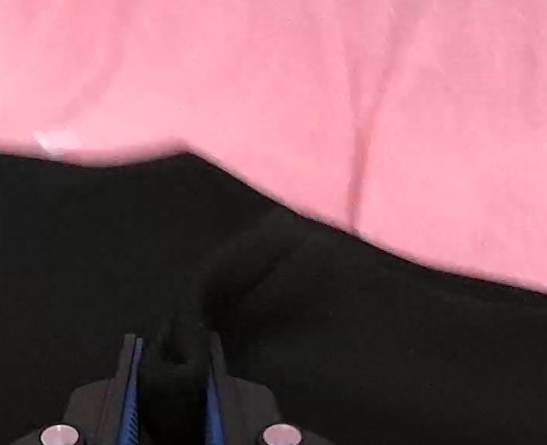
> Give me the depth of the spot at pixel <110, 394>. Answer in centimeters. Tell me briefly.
Close to 8.5 centimeters.
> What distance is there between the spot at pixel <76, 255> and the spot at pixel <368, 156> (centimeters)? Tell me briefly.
About 22.4 centimeters, straight-line.
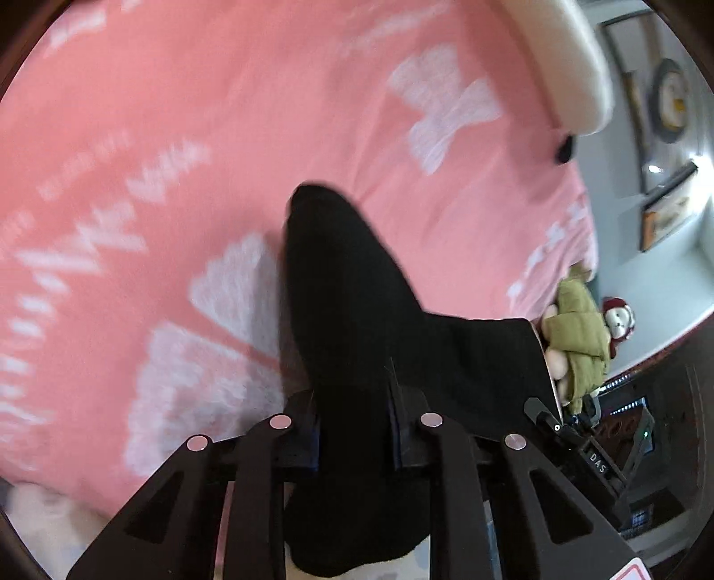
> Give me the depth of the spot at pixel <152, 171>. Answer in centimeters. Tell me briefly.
Close to 14.9 centimeters.
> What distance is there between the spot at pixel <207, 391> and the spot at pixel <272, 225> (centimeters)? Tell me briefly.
About 15.6 centimeters, straight-line.
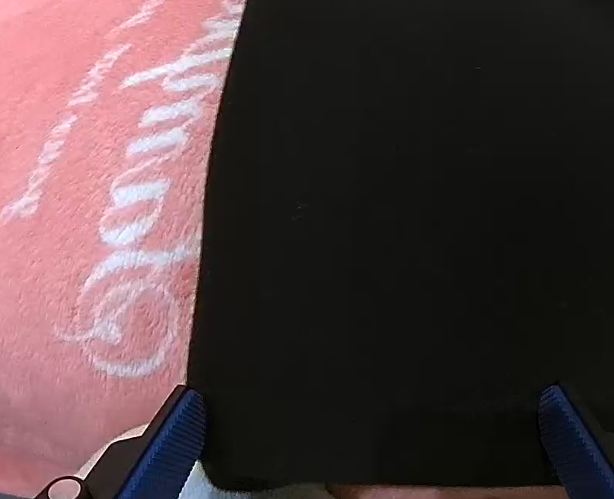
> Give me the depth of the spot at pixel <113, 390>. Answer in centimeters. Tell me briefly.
Close to 18.5 centimeters.
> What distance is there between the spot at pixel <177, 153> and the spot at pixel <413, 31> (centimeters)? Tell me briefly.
About 10.1 centimeters, straight-line.
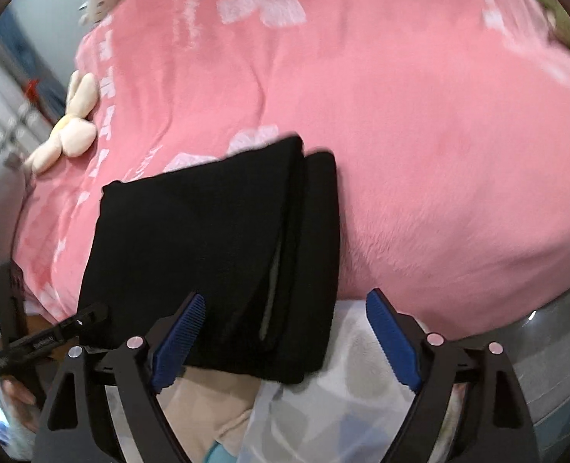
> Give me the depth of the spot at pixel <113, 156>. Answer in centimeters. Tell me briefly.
Close to 52.1 centimeters.
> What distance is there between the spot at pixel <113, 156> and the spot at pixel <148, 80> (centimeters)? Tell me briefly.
About 23.7 centimeters, straight-line.
